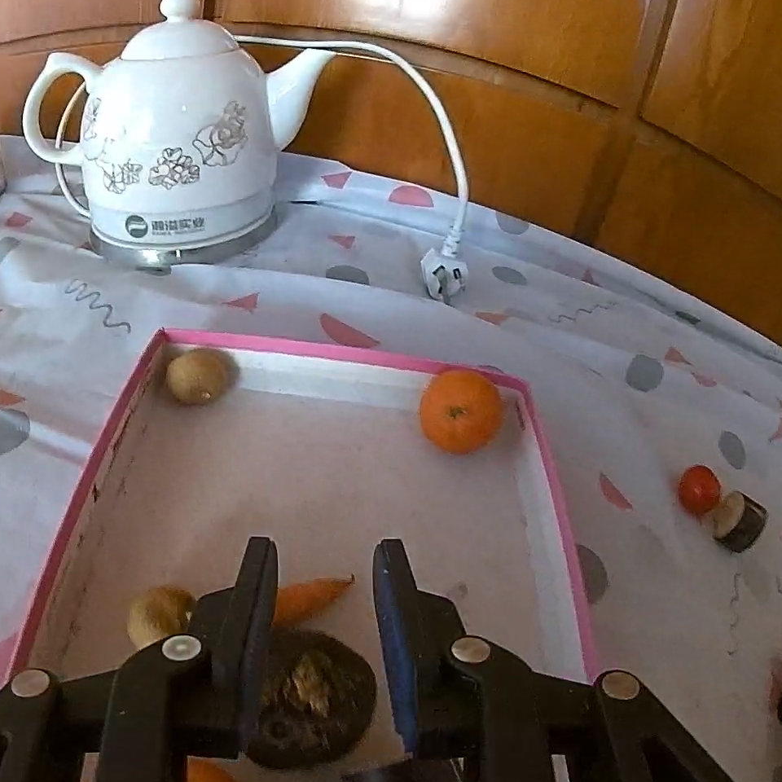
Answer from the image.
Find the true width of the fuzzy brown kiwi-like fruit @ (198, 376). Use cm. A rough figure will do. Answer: 3
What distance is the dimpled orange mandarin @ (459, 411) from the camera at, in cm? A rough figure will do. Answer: 21
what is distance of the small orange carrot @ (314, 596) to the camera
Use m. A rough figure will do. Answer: 0.17
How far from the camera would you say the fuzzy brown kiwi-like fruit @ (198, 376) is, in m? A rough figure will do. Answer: 0.23
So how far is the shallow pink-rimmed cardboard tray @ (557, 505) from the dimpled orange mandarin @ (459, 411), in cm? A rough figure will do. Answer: 6
